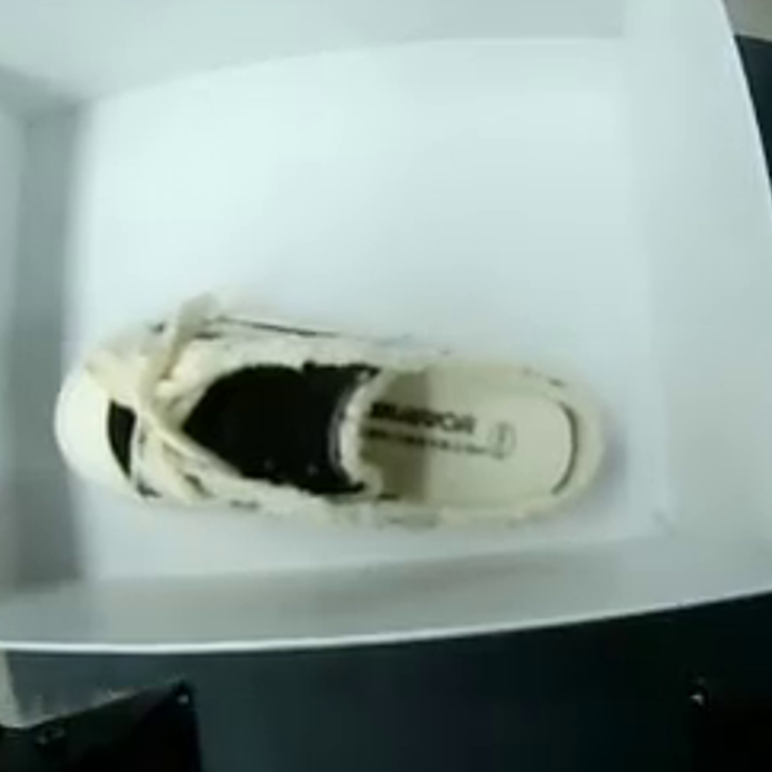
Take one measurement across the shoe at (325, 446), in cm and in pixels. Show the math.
Actual size ≈ 6.9 cm
Edge pixels: (310, 519), (348, 338)
Size in the image = √((348 − 310)² + (519 − 338)²) = 185 px
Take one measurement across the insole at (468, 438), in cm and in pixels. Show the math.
Actual size ≈ 6.1 cm
Edge pixels: (468, 374), (468, 505)
Size in the image = 505 − 374 = 131 px
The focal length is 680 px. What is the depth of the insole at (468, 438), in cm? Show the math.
Distance = focal length × actual size / size in the image = 680 × 6.1 / 131 = 31.7 cm
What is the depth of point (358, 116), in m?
0.336
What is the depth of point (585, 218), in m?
0.337
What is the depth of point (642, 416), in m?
0.338
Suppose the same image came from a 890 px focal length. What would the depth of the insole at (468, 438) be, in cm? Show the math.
Distance = focal length × actual size / size in the image = 890 × 6.1 / 131 = 41.4 cm
